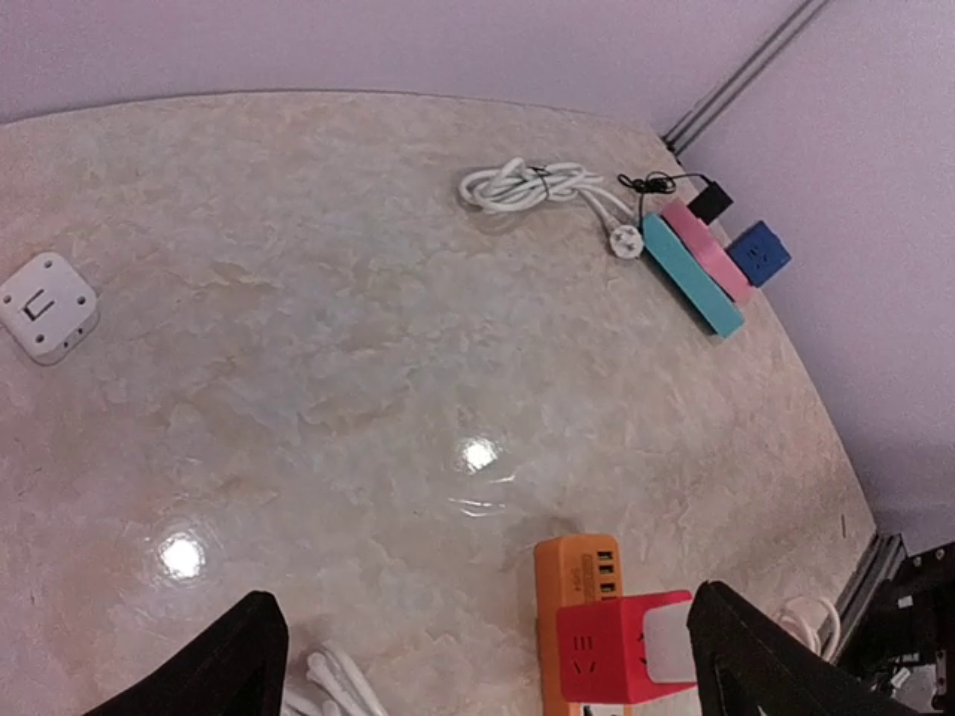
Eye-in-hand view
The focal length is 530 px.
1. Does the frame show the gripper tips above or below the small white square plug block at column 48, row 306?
below
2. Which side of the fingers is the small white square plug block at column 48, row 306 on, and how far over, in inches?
10in to the left
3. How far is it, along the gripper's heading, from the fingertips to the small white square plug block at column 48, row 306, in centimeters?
17cm
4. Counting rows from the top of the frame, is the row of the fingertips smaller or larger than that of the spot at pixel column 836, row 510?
larger
